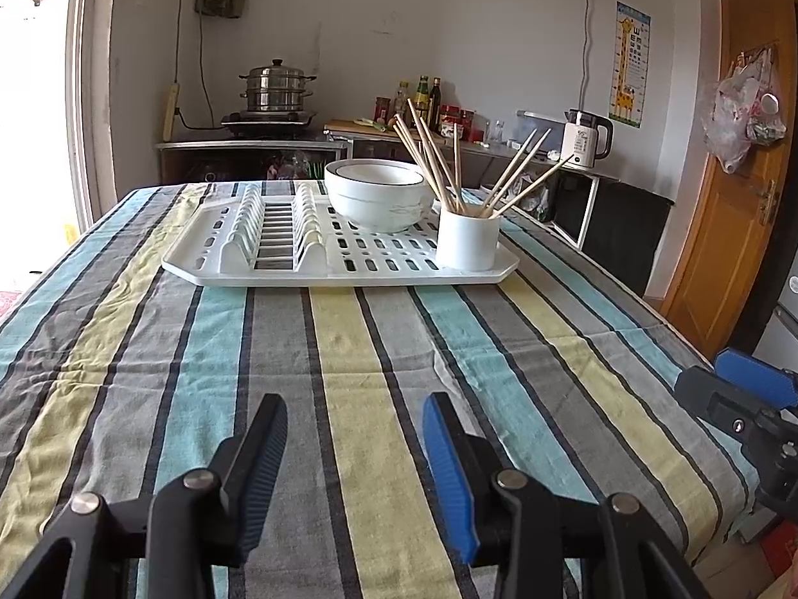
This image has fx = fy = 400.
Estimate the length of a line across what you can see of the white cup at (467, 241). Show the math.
True size ~ 6.5 cm
Edges: (437, 238), (496, 245)
Apparent size = sqrt((496 - 437)**2 + (245 - 238)**2) = 59 px
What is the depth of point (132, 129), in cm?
111.6
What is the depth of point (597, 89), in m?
1.495
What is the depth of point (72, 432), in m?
0.195
